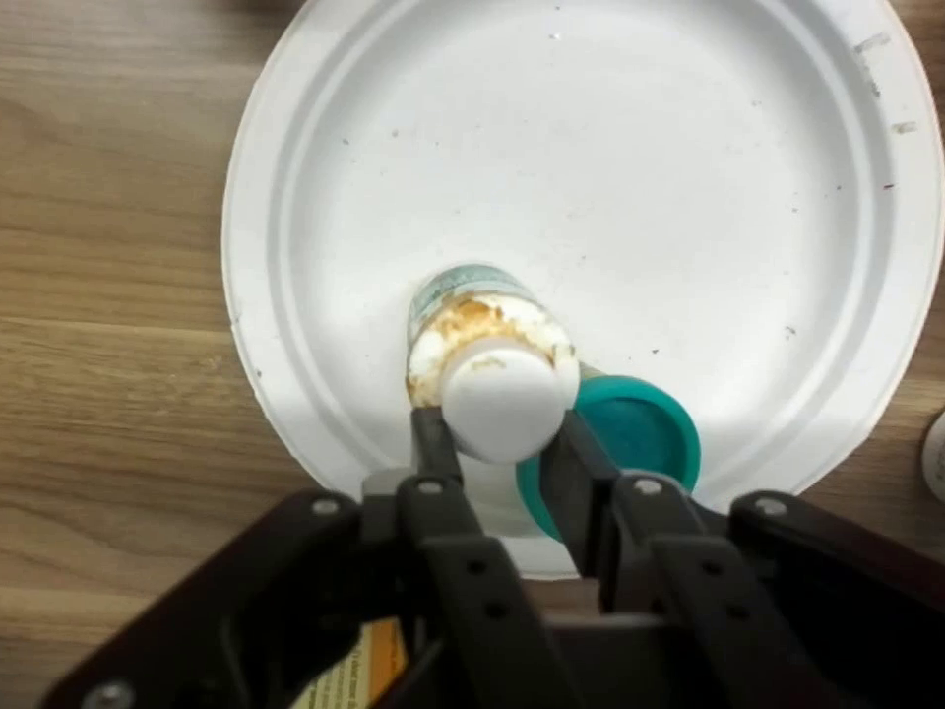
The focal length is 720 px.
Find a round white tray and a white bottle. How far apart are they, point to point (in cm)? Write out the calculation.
Round white tray: at (667, 154), depth ≈ 23.4 cm
White bottle: at (493, 365), depth ≈ 15.2 cm
Difference across the image ≈ 9.8 cm
Depth difference = 23.4 − 15.2 = 8.2 cm
Distance = √(difference across the image² + depth difference²) = √(9.8² + 8.2²) = 12.8 cm
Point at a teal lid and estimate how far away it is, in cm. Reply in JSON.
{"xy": [637, 419], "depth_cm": 20.1}
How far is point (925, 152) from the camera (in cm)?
21.3
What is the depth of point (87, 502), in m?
0.270
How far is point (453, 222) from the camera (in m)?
0.242
